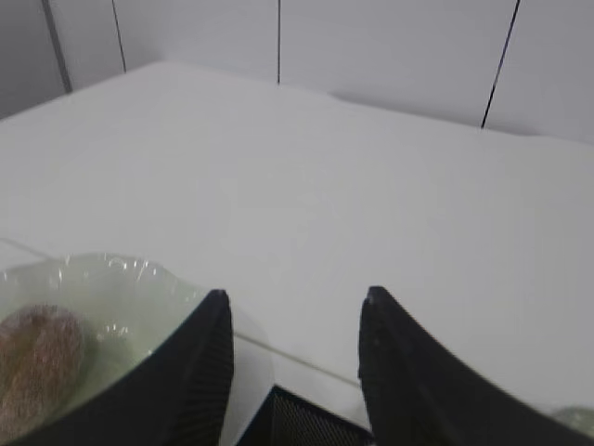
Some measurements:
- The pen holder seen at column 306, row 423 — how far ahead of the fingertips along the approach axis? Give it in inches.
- About 2.7 inches along the axis.
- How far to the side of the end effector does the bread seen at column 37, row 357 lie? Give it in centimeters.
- Estimate: 16.6 centimeters left.
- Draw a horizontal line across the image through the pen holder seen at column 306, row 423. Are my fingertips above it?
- Yes.
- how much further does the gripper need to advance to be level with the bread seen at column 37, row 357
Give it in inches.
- 5.4 inches or so.
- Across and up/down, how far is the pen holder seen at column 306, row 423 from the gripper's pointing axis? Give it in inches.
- It's 0.3 inches right and 5.0 inches down in the gripper's frame.
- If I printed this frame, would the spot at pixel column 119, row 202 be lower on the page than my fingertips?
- No.
